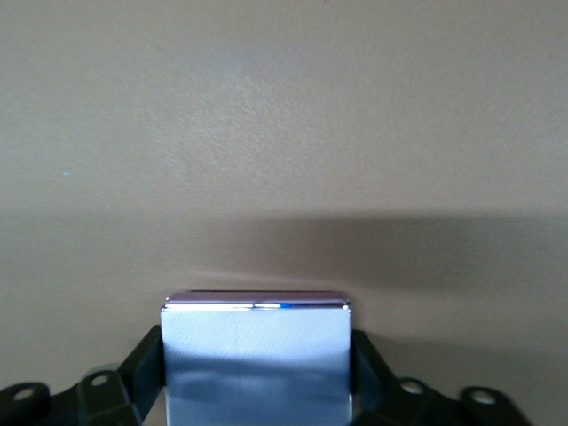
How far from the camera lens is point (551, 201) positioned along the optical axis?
0.438ft

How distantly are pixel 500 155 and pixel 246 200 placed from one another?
0.103m

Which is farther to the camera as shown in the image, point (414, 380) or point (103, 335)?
point (103, 335)

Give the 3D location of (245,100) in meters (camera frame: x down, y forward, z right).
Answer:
(-0.047, 0.143, -0.017)

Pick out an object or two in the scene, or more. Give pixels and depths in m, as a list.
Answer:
- phone [256, 364]: 0.132 m

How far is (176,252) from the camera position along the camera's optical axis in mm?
150

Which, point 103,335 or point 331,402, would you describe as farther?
point 103,335

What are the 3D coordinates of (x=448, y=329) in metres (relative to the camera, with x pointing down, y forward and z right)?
(0.048, 0.141, 0.067)

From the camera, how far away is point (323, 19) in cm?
13.7

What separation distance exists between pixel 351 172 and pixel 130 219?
0.320 ft

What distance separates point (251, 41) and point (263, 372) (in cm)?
13.2

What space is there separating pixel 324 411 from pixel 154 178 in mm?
117

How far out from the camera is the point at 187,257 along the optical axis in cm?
15.0

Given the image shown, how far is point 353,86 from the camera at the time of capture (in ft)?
0.452

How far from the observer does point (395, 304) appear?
143 millimetres

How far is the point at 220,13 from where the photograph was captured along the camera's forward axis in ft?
0.463

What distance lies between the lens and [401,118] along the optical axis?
137 millimetres

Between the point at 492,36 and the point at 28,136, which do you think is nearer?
the point at 492,36
